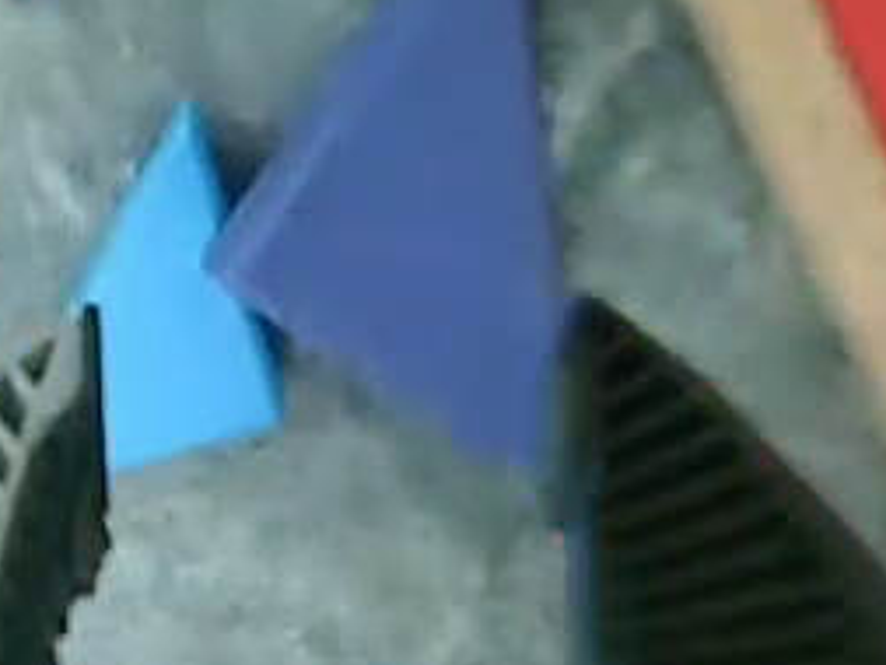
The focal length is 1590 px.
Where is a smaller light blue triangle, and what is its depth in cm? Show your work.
Pixel: (183, 316)
Endpoints: (150, 155), (203, 444)
Size in the image = sqrt((203 - 150)^2 + (444 - 155)^2) = 294 px
Actual size: about 2.9 cm
Distance = focal length * actual size / size in the image = 1590 * 2.9 / 294 = 15.7 cm
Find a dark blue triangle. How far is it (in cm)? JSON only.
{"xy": [407, 197], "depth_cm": 14.7}
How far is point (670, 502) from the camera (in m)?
0.101
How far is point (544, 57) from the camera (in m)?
0.159
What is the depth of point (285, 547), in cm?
16.8
